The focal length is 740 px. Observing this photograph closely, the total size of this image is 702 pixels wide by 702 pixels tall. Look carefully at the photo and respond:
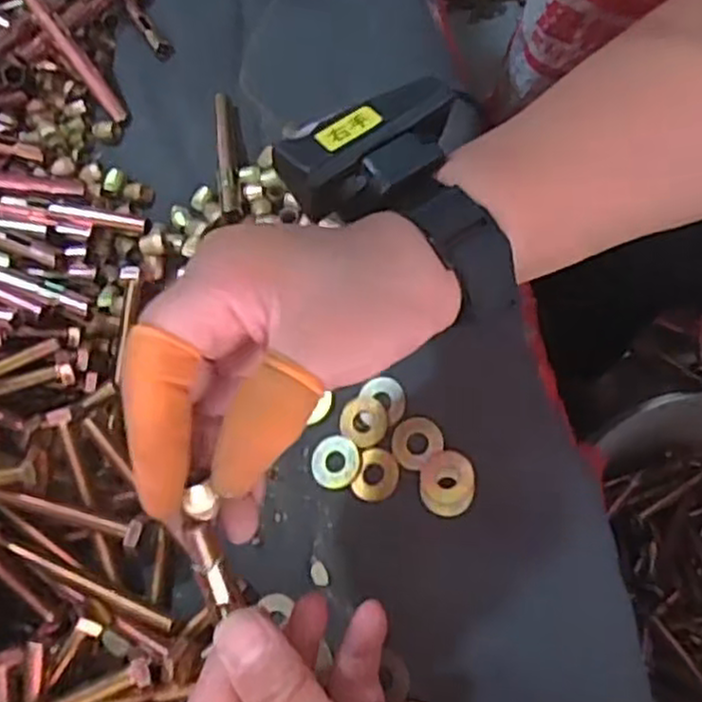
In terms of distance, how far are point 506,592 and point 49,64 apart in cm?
40.5

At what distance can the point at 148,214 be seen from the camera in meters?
0.44

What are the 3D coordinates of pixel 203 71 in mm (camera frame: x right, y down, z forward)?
(-92, -176, 467)

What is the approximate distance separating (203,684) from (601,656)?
163 mm

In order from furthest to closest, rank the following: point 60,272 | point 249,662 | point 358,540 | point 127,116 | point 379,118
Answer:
point 127,116 > point 60,272 > point 358,540 > point 379,118 > point 249,662

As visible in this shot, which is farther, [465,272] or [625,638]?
[625,638]

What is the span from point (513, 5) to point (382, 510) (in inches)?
35.82

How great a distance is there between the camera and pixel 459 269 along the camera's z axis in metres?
0.26

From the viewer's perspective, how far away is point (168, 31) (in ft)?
1.55

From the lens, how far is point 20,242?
0.40 m

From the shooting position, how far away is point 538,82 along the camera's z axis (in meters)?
0.55

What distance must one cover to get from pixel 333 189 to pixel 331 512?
0.520ft

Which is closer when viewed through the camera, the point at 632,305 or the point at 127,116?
the point at 127,116

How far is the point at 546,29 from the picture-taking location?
19.97 inches

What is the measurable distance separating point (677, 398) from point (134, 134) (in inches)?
16.98

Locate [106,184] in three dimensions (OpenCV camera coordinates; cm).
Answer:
(-14.4, -9.9, 44.5)

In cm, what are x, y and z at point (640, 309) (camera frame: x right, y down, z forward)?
(21.4, -3.1, 53.3)

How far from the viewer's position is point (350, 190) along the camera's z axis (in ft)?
0.90

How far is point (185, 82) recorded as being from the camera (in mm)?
465

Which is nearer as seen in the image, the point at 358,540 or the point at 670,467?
the point at 358,540

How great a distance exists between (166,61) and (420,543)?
33.6 centimetres

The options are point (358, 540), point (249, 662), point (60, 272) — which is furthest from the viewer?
point (60, 272)

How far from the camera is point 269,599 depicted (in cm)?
34.4
